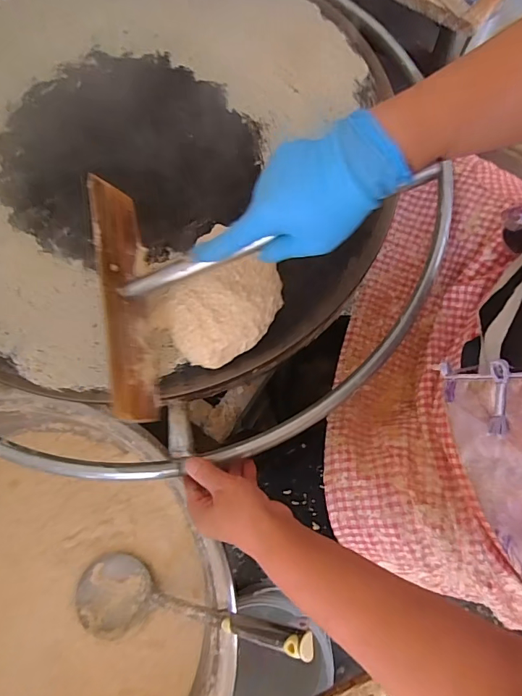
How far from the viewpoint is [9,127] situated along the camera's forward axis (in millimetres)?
520

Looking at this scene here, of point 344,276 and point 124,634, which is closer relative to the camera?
point 344,276

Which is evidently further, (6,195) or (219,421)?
(219,421)

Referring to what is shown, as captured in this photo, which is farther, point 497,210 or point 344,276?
point 497,210

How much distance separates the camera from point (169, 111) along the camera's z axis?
508mm

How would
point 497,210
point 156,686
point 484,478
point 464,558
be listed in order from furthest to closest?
1. point 156,686
2. point 497,210
3. point 464,558
4. point 484,478

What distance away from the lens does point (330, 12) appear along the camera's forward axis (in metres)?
0.530

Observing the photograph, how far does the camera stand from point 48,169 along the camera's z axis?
0.503 metres

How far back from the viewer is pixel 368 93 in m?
0.495

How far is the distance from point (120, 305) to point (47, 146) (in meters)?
0.238

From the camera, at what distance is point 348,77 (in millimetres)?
503

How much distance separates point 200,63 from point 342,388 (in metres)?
0.420

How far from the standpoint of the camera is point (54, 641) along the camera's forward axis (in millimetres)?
624

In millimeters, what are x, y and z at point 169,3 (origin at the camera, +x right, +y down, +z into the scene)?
(-109, -430, 550)

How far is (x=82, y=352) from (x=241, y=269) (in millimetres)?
176

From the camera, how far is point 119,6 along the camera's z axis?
0.554 metres

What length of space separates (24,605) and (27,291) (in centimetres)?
46.0

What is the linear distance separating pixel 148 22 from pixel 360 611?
2.186 feet

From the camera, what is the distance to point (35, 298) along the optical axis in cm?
46.3

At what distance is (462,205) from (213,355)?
379 mm

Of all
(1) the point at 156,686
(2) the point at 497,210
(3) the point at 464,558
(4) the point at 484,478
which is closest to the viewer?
(4) the point at 484,478

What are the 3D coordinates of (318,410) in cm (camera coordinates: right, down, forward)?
(6.3, 6.3, 45.0)

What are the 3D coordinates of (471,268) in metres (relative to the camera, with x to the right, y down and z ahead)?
(0.254, -0.096, 0.498)
